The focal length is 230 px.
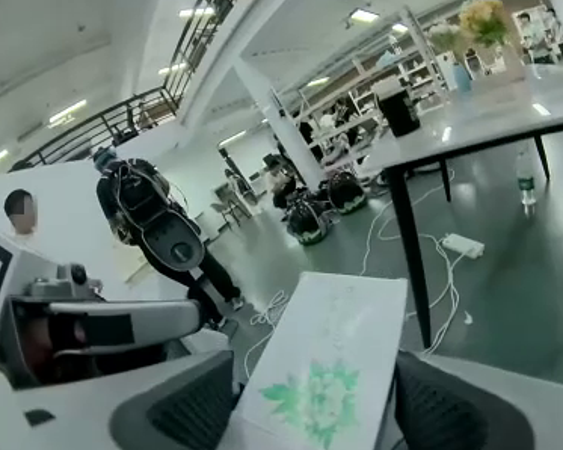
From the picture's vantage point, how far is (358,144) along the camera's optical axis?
9.657 feet

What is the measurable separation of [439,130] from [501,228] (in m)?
0.970

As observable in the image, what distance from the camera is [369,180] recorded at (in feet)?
8.925

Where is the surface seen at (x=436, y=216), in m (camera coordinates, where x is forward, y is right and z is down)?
(1.329, 1.047, -0.070)

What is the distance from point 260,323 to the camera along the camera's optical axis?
5.014 feet

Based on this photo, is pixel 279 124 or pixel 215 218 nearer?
pixel 279 124

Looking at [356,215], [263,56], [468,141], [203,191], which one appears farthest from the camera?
[203,191]

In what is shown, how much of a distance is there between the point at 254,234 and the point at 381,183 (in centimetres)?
224.5

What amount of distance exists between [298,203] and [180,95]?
4.615 m

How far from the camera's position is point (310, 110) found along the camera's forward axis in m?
2.867

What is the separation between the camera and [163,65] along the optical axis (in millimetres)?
6440

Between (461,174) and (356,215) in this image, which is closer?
(461,174)

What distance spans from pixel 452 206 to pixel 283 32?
3470 millimetres

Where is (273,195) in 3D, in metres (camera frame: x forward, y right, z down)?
(3.697, -0.126, -0.480)

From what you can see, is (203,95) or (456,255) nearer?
(456,255)

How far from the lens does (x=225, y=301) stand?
7.171ft

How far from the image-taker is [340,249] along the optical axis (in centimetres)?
176.2

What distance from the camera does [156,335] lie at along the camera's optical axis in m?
0.127

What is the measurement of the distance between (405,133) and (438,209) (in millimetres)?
1164

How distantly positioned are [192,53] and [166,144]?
2.021m

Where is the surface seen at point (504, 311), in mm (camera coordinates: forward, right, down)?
(574, 826, 317)

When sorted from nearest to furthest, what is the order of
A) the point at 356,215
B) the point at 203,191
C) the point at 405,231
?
the point at 405,231 < the point at 356,215 < the point at 203,191

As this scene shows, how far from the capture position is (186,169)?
5935mm
